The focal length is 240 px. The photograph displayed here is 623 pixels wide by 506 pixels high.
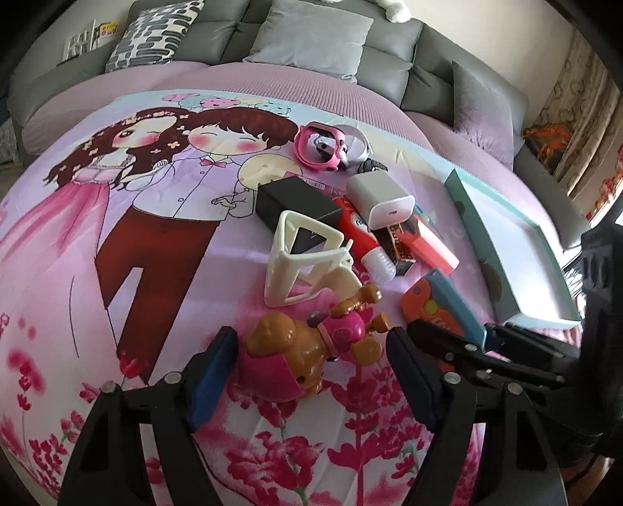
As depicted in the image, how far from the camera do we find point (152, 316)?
0.368 feet

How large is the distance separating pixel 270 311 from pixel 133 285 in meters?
0.088

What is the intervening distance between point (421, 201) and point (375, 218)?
0.408 ft

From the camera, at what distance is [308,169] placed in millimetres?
230

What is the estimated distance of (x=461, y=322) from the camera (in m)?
0.129

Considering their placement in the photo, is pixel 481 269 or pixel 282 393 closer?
pixel 282 393

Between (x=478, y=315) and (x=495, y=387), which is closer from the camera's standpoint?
(x=495, y=387)

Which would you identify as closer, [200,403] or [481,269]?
[200,403]

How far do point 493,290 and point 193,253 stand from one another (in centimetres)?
27.1

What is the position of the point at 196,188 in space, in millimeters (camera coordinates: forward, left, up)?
(174, 94, 66)

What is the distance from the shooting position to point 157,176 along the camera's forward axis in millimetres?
170

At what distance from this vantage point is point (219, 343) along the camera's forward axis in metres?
0.095

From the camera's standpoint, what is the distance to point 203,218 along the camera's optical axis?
0.522ft

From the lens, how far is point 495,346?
0.124 m

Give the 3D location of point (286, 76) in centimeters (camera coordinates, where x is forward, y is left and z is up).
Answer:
(49.3, 6.5, 52.1)

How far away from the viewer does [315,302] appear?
0.480 ft

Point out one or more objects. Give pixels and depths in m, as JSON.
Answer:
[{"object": "glossy toy dog", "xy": [307, 343], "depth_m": 0.099}, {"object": "smooth printed bedspread", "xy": [163, 272], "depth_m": 0.128}]

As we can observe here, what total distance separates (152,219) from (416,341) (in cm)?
20.2
